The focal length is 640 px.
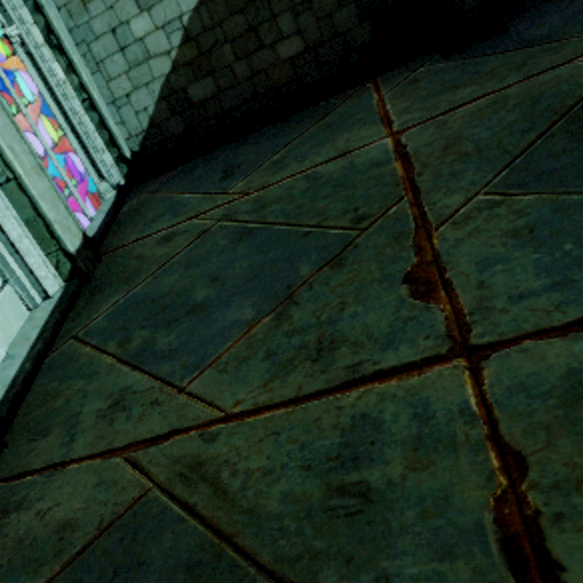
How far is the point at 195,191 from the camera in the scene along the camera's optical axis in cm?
886

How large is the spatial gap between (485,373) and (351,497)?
42.7 inches

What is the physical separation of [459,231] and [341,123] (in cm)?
376

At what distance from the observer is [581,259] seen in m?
4.46

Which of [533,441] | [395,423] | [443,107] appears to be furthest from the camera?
[443,107]

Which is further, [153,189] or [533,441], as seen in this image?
[153,189]

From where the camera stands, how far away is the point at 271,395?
175 inches

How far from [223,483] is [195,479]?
0.75 feet

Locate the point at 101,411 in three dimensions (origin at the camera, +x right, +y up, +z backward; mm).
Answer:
(-1598, -1015, -5112)

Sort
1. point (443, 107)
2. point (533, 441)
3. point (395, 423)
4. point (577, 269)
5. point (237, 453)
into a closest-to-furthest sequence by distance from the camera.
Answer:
point (533, 441)
point (395, 423)
point (237, 453)
point (577, 269)
point (443, 107)

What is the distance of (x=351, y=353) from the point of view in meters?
4.52

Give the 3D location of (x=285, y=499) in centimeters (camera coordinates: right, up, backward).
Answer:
(-5, -119, -361)

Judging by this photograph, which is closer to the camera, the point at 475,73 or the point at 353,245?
the point at 353,245

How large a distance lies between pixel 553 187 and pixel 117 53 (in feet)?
22.8

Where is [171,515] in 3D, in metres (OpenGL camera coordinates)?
(-0.75, -1.40, -3.81)

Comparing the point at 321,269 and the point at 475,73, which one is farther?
the point at 475,73

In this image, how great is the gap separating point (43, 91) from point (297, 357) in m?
6.71

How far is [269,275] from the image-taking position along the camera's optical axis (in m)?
5.95

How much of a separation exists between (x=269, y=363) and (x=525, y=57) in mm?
5045

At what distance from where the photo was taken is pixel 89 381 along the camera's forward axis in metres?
5.62

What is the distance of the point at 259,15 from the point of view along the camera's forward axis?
31.1 ft

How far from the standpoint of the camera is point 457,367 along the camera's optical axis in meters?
4.02

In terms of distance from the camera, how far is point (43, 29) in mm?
9219
